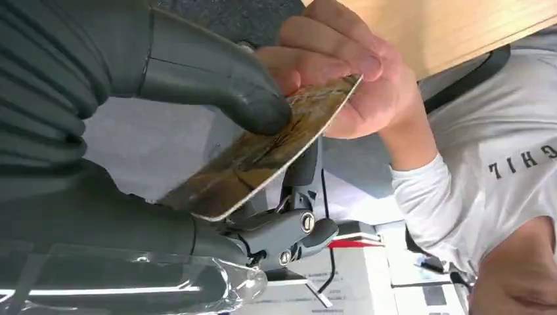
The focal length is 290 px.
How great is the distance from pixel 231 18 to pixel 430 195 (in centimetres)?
107.7

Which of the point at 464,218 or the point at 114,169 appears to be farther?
the point at 114,169

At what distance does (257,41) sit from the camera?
1.338 metres

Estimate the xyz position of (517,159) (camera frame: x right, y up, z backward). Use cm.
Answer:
(49.8, 0.1, -58.6)

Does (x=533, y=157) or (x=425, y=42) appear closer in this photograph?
(x=425, y=42)

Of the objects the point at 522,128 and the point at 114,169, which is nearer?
the point at 522,128

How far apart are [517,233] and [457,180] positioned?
5.67 inches

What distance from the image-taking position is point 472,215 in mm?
562

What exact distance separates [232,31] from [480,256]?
4.024ft

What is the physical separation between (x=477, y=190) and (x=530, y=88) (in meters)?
0.270

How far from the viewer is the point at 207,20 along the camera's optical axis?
122.0cm

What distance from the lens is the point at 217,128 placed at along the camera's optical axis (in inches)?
50.02

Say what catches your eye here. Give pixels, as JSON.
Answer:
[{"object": "card", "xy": [263, 158]}]

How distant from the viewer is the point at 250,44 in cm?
135.8

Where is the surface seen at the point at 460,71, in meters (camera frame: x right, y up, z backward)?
(0.413, 0.200, -0.643)

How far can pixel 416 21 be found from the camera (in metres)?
0.369

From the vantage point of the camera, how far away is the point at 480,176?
57.8 centimetres

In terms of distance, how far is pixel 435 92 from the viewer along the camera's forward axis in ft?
2.231
